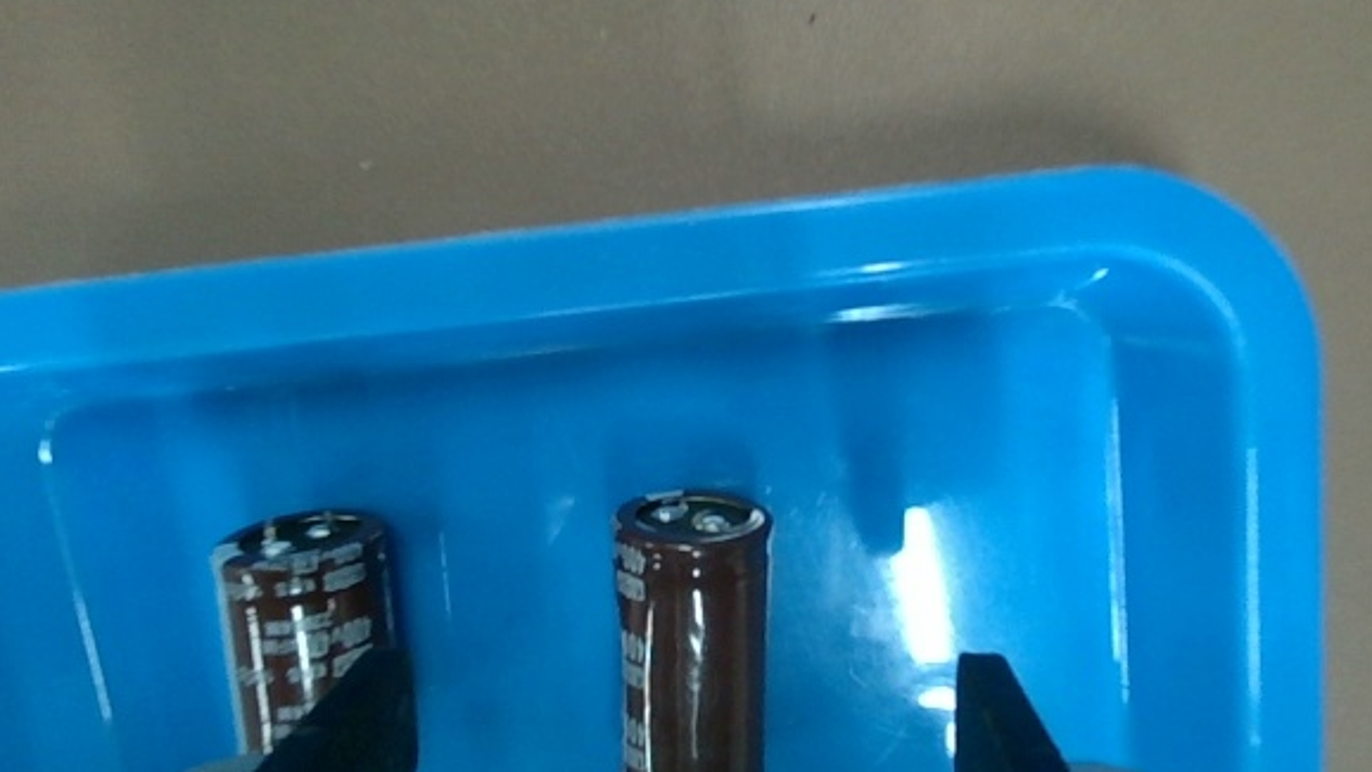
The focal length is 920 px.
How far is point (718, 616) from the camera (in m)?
0.160
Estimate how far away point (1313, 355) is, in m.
0.149
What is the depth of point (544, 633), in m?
0.192
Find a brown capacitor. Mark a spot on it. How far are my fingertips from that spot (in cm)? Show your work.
Where the fingertips would meet: pixel (685, 702), depth ≈ 16.4 cm
Brown capacitor: pixel (691, 673), depth ≈ 16.1 cm
Ahead = object depth - fingertip depth = 16.1 - 16.4 = -0.3 cm
Right of the fingertips ≈ 0.1 cm
Down from the fingertips ≈ -0.6 cm
Straight-line distance = √(ahead² + right² + down²) = √((-0.3)² + 0.1² + (-0.6)²) = 0.7 cm
